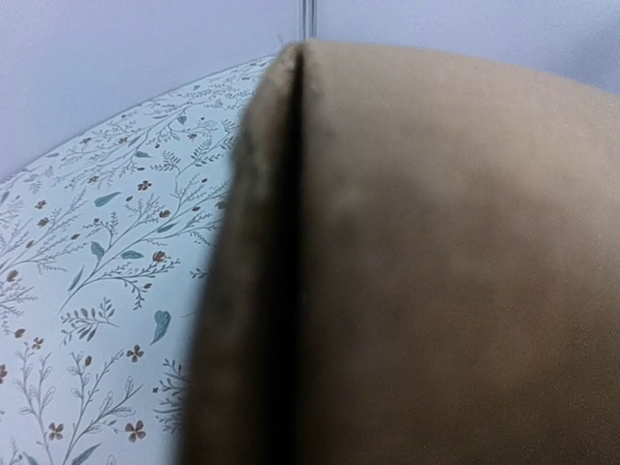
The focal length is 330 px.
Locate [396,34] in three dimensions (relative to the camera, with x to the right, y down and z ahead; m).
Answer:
(0.184, -0.398, 0.585)

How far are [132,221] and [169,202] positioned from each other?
0.134ft

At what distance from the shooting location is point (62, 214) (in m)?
0.292

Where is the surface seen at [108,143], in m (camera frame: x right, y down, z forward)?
(-0.276, -0.117, 0.395)

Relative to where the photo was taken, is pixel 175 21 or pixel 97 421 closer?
pixel 97 421

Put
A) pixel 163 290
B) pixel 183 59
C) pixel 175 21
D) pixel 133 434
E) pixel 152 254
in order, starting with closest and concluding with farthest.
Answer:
pixel 133 434 → pixel 163 290 → pixel 152 254 → pixel 175 21 → pixel 183 59

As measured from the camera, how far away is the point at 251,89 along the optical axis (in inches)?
20.27

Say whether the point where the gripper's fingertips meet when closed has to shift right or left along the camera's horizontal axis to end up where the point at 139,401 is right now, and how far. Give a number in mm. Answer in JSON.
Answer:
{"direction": "left", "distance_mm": 106}

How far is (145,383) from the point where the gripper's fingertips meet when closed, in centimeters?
14.4

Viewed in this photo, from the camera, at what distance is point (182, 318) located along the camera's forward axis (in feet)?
0.710

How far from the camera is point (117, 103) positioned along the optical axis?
45.7 centimetres

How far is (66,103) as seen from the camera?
38.4cm

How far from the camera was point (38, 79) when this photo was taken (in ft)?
1.082

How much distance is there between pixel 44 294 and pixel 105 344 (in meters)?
0.090

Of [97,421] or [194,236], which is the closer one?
[97,421]

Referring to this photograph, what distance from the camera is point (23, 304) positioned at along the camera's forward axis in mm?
210

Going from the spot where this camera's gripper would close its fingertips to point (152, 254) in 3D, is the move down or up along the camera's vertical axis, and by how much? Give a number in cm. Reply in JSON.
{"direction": "up", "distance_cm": 3.0}

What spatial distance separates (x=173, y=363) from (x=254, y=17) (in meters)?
0.650

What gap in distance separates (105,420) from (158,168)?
27.2 centimetres

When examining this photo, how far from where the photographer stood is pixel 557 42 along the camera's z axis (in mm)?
386

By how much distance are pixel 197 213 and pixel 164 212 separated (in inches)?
1.35

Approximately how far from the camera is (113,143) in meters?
0.395

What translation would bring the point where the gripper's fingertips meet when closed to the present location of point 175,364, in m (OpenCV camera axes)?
(-0.086, 0.036, 0.099)

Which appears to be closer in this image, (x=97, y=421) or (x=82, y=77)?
(x=97, y=421)

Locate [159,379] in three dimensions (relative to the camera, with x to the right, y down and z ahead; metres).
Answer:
(-0.095, 0.097, 0.183)

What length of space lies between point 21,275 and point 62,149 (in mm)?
247

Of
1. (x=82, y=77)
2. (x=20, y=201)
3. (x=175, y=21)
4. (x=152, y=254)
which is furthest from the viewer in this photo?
(x=175, y=21)
